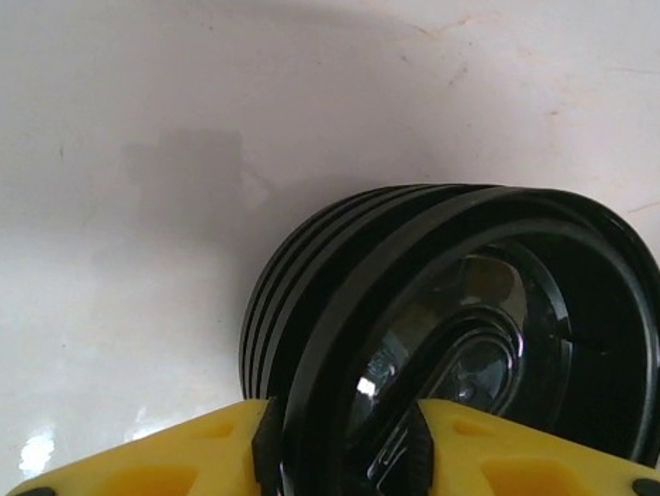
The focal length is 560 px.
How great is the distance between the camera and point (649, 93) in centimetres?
18.3

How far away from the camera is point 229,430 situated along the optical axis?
0.081 metres

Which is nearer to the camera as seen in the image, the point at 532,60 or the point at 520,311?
the point at 520,311

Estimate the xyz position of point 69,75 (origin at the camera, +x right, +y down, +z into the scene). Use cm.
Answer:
(-6.7, -4.4, 14.0)

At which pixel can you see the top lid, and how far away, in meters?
(516, 305), 0.130 meters

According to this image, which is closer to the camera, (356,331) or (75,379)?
(356,331)

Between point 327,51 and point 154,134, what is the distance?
5.3 centimetres

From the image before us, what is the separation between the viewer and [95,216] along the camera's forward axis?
5.76 inches

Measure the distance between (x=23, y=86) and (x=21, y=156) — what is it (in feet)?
0.057

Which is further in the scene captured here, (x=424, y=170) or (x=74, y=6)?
(x=424, y=170)

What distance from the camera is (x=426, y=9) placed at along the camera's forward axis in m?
0.160

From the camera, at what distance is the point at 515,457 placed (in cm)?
7.1

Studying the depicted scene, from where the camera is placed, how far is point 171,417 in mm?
159

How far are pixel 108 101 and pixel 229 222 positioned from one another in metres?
0.045

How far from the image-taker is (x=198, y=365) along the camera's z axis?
0.159 metres

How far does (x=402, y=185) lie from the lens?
0.513 ft

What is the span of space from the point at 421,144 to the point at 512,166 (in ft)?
0.104

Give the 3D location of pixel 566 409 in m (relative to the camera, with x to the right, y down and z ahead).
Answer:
(0.057, 0.039, 0.135)
